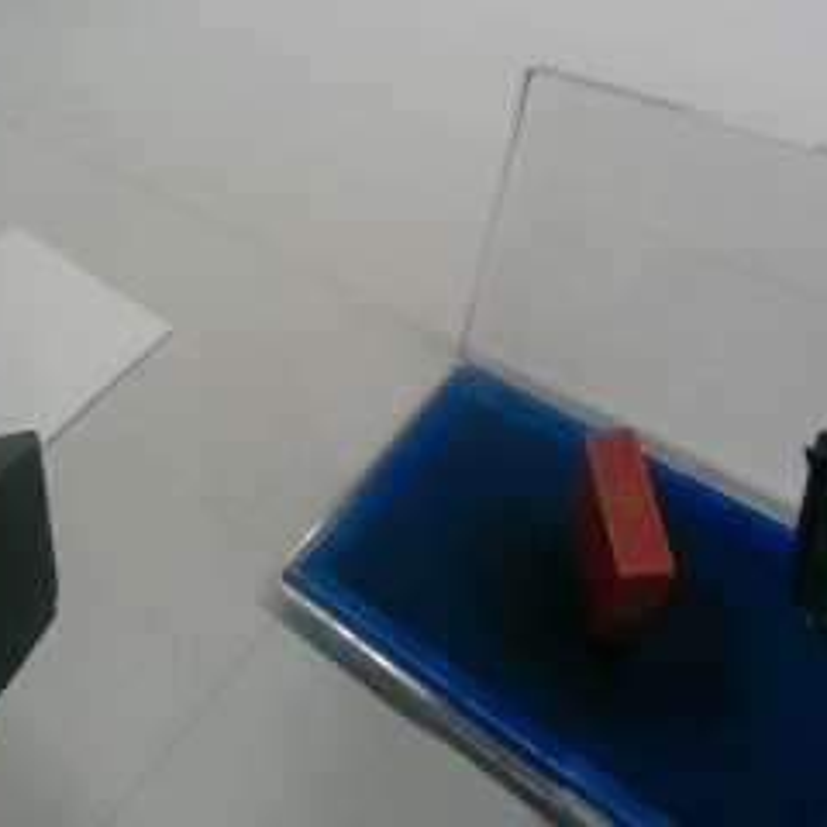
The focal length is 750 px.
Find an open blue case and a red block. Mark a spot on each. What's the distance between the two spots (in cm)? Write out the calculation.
Open blue case: at (449, 518), depth ≈ 19.5 cm
Red block: at (621, 525), depth ≈ 14.5 cm
Gap in the image plane ≈ 2.8 cm
Depth gap = 19.5 - 14.5 = 5.0 cm
Distance = √(gap in the image plane² + depth gap²) = √(2.8² + 5.0²) = 5.7 cm
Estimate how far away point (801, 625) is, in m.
0.17
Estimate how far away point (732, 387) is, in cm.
22.3
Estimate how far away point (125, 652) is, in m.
0.20
